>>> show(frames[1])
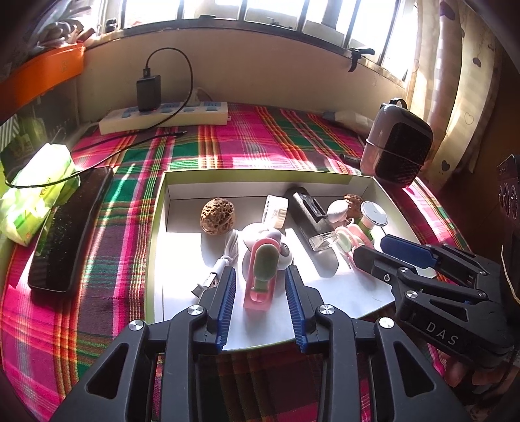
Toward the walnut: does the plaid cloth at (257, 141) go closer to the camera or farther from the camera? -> Closer.
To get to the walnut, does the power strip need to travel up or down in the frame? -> Down.
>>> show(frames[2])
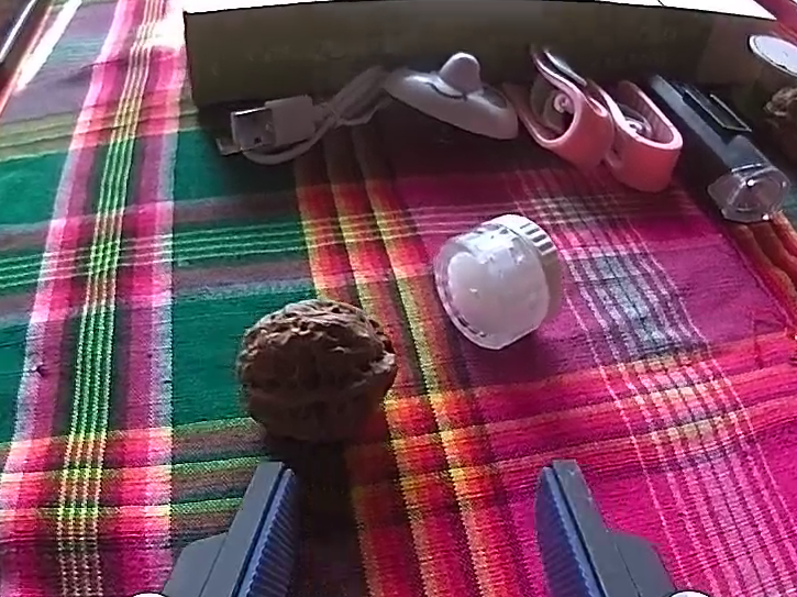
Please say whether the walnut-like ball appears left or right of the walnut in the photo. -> Right.
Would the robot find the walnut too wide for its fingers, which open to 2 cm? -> Yep.
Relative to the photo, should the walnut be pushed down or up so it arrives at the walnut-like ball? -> Up.
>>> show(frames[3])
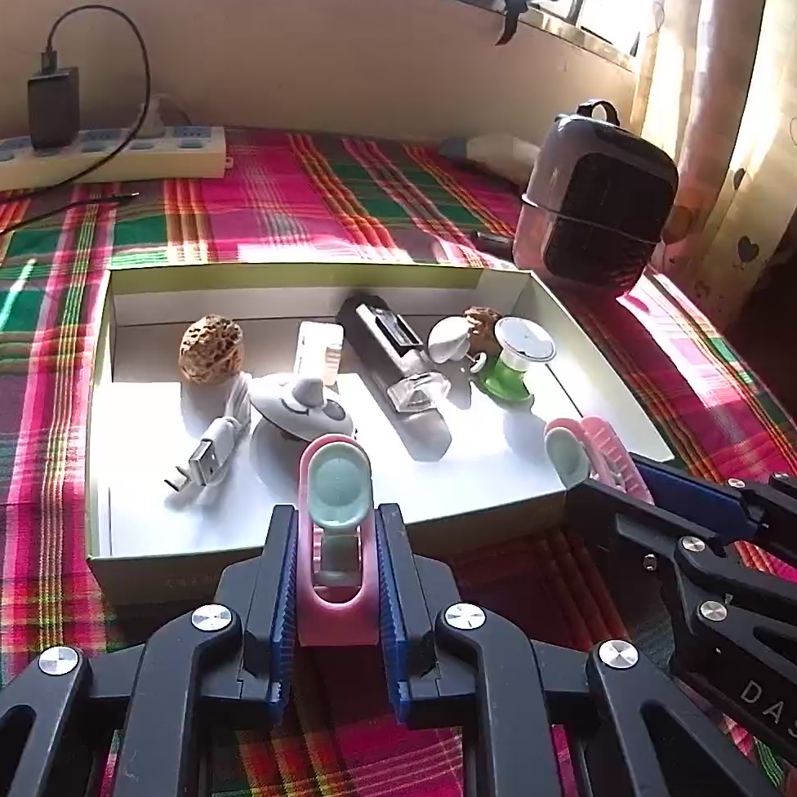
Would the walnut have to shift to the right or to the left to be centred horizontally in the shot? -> Right.
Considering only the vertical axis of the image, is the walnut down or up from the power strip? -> Down.
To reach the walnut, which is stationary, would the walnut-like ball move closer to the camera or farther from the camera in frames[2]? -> Closer.
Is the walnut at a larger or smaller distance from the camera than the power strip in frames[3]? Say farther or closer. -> Closer.
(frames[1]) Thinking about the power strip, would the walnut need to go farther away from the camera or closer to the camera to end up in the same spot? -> Farther.
